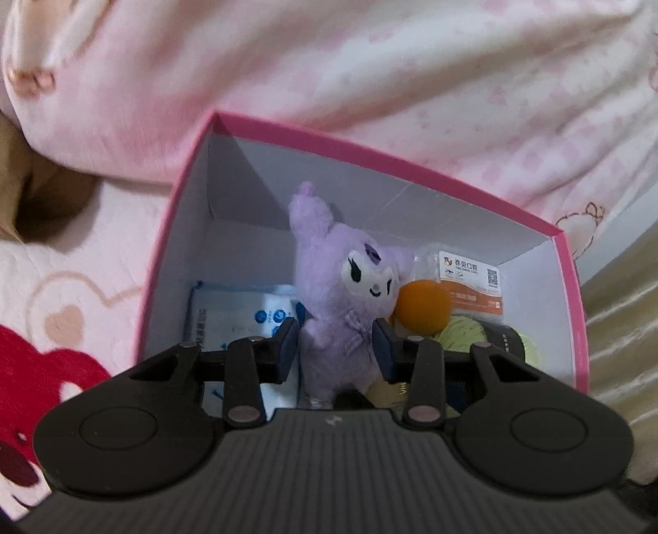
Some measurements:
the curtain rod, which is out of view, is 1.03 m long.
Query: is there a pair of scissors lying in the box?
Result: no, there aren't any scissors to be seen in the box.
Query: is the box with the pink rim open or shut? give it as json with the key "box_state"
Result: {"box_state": "open"}
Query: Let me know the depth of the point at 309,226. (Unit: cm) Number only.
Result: 16.5
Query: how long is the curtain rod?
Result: the curtain rod is 1.03 m long.
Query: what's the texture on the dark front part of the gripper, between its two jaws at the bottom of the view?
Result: fine parallel ridges
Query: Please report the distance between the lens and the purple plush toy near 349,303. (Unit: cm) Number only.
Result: 16.3
